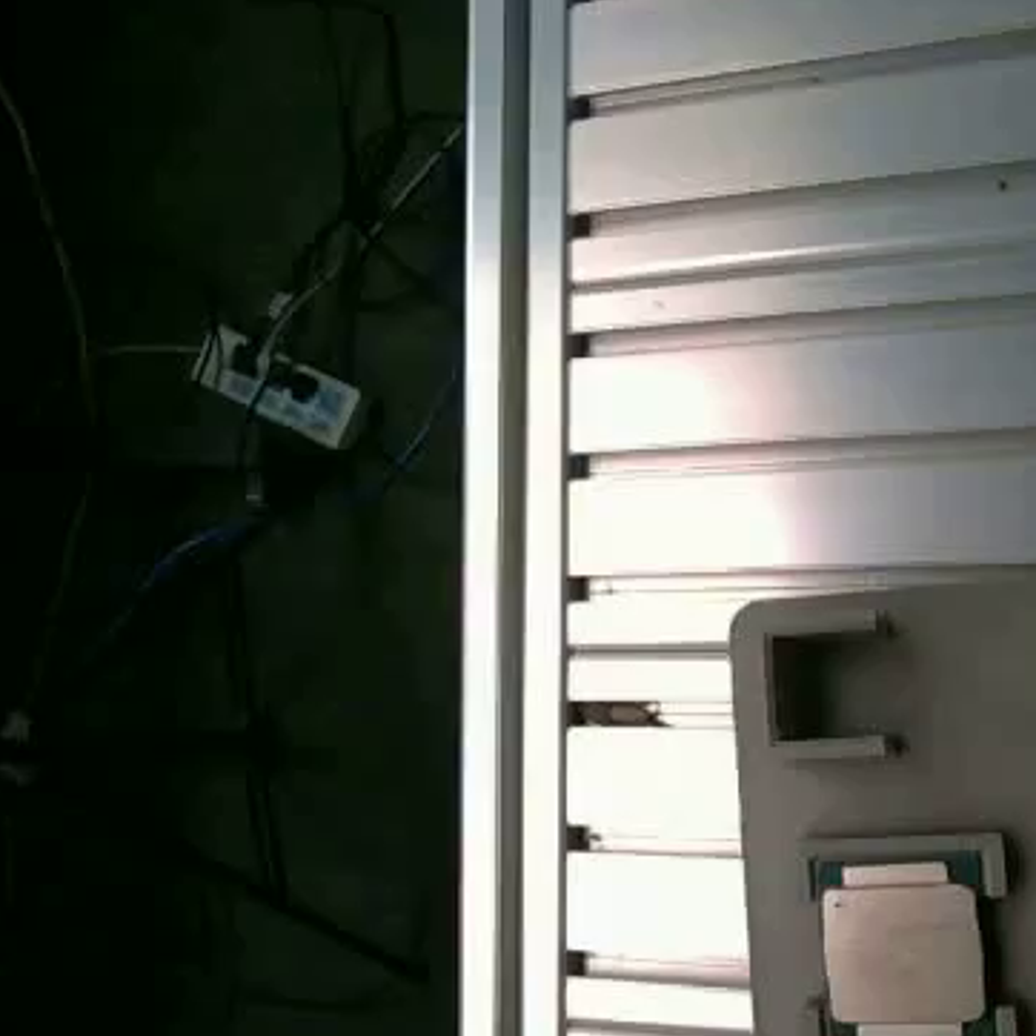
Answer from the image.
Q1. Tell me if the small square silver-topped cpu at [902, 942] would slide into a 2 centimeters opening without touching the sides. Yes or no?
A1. No

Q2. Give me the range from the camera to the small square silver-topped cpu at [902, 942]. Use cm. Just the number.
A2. 31.2

